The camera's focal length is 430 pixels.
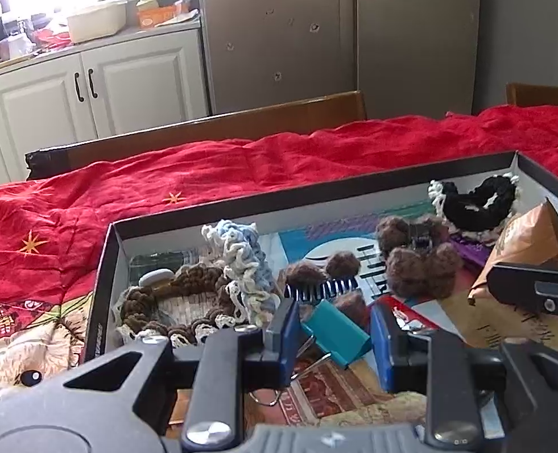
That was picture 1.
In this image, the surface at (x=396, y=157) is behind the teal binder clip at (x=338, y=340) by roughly 0.247 metres.
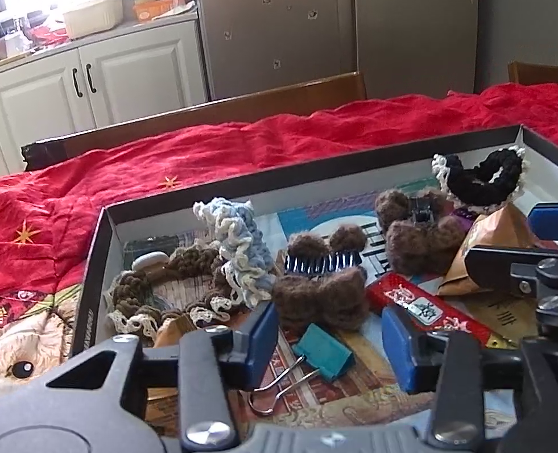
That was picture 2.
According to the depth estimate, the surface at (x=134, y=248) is 0.266 metres from the camera.
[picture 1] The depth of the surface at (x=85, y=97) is 1.428 metres.
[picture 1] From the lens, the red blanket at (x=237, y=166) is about 0.387 metres away.
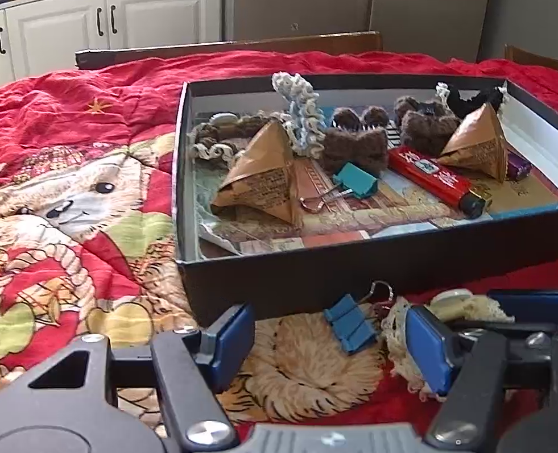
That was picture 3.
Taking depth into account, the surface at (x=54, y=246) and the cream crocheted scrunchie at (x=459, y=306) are 0.224 metres apart.
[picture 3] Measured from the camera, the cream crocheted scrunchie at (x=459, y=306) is 0.179 metres away.
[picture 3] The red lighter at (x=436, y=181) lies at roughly 0.259 metres from the camera.
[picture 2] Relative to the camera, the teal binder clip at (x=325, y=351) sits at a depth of 0.182 metres.
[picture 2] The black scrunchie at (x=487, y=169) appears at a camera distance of 0.264 metres.
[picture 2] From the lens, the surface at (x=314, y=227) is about 0.267 metres away.
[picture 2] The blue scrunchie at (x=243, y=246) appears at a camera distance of 0.184 metres.
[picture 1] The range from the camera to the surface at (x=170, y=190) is 0.360 metres.
